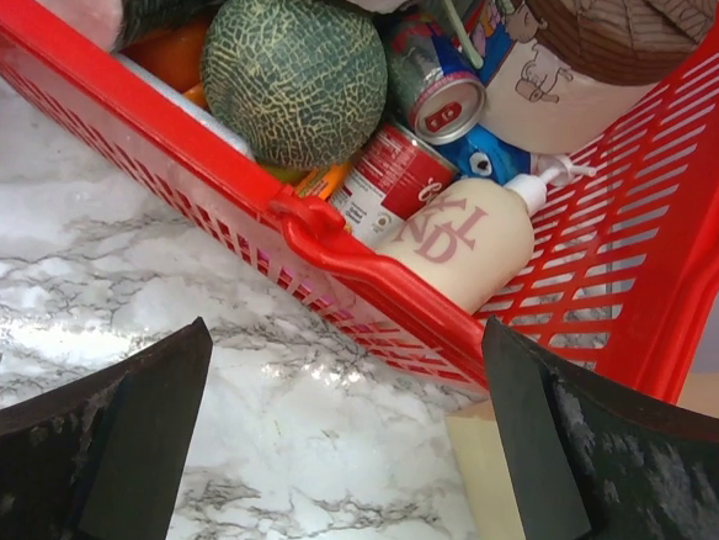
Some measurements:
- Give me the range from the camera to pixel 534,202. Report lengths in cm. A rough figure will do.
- Roughly 35 cm from the viewpoint.
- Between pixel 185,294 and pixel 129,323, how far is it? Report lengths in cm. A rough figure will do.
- Roughly 5 cm.
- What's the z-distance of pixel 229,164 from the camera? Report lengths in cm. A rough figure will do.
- Looks like 17 cm.
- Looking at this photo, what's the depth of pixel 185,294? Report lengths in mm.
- Somewhere near 378 mm.
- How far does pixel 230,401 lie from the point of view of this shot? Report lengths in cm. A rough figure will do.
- About 37 cm from the camera.
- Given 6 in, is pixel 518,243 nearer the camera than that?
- no
